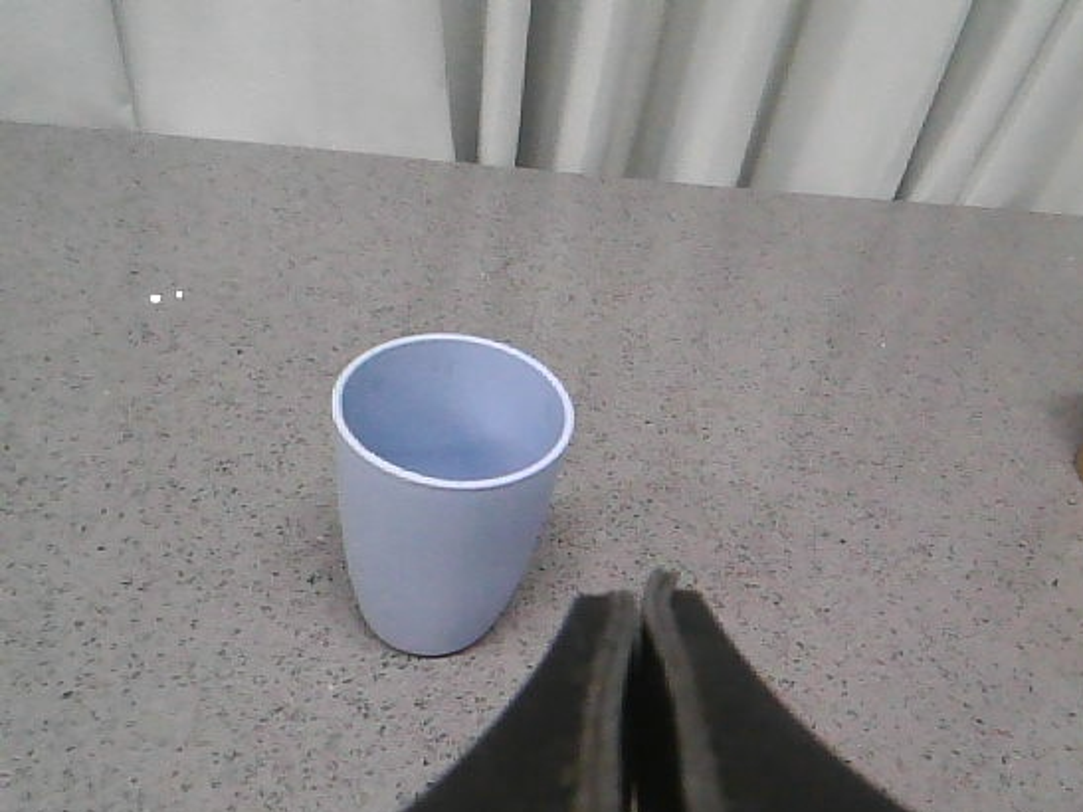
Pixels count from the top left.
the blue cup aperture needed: 67 millimeters
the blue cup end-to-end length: 116 millimeters
